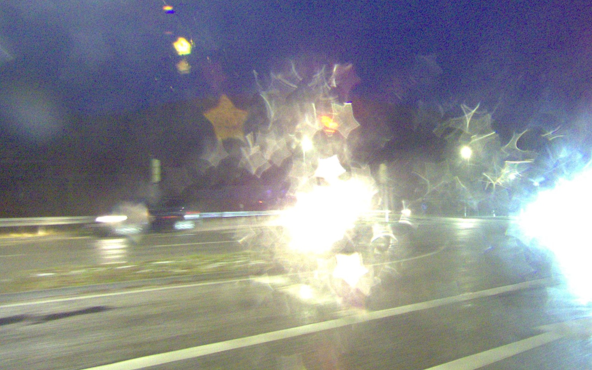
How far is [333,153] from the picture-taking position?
9502mm

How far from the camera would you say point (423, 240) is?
12.0 metres

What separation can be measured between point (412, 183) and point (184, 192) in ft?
61.1

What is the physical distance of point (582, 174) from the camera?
34.2 metres

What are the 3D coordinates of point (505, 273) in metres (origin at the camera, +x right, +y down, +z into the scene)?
(4.11, 1.67, 7.10)

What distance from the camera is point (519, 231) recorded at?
1575 centimetres

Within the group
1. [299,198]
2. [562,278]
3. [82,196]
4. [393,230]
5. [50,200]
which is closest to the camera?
[562,278]

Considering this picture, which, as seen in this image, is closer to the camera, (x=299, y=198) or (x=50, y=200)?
(x=50, y=200)

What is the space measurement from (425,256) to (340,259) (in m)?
2.20

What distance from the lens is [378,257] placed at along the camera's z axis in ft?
29.5

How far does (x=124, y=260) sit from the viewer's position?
7483 mm

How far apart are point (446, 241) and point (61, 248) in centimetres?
1135

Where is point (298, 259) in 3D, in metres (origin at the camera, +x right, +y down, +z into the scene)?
(0.07, 1.57, 8.00)

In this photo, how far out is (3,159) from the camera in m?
53.2

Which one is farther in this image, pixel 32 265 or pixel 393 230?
pixel 393 230

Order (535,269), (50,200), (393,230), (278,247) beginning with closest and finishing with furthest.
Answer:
(535,269) < (278,247) < (393,230) < (50,200)

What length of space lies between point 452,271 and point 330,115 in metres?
4.54

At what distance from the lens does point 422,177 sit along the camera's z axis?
93.7ft

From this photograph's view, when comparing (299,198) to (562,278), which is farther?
(299,198)

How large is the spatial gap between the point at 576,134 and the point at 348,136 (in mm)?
22450

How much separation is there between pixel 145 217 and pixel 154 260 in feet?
28.0

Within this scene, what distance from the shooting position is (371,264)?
8.07 metres

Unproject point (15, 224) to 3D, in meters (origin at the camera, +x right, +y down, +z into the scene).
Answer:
(-12.65, 1.72, 16.73)
